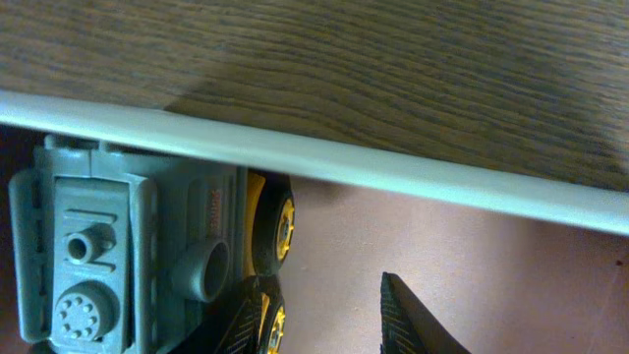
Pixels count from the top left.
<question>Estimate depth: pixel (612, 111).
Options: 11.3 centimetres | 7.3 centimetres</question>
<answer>11.3 centimetres</answer>
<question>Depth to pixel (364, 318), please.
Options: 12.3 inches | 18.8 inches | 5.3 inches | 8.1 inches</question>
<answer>5.3 inches</answer>
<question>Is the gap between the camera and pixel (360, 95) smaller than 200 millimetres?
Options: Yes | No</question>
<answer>Yes</answer>
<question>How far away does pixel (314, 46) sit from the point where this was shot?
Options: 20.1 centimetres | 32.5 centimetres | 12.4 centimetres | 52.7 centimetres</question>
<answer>12.4 centimetres</answer>
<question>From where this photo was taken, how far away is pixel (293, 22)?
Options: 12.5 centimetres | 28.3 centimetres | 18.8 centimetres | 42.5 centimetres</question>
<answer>12.5 centimetres</answer>
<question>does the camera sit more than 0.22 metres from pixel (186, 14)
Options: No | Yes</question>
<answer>No</answer>
